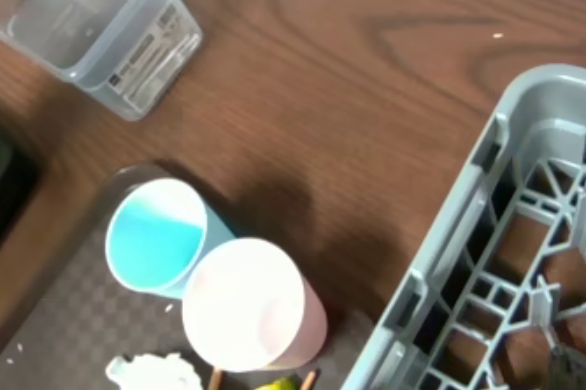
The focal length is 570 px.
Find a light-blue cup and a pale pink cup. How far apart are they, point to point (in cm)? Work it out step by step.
Light-blue cup: pixel (167, 229), depth ≈ 40.7 cm
Pale pink cup: pixel (253, 313), depth ≈ 36.1 cm
Difference across the image ≈ 8.0 cm
Depth difference = 40.7 - 36.1 = 4.6 cm
Straight-line distance = sqrt(difference across the image^2 + depth difference^2) = sqrt(8.0^2 + 4.6^2) = 9.2 cm
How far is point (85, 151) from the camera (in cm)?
55.1
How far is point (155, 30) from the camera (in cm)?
48.8
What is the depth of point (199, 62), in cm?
53.5
